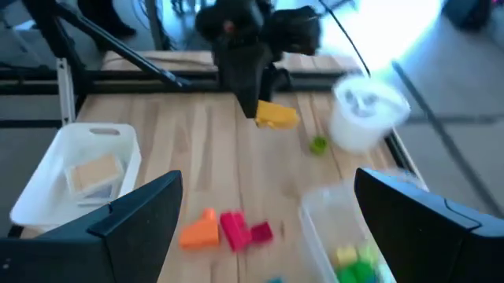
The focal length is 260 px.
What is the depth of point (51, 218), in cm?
42.3
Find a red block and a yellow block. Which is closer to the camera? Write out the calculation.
Red block: pixel (239, 236), depth ≈ 42.0 cm
Yellow block: pixel (277, 117), depth ≈ 31.4 cm
Comparison: 31.4 < 42.0
Closer: yellow block
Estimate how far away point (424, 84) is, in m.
2.024
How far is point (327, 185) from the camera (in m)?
0.523
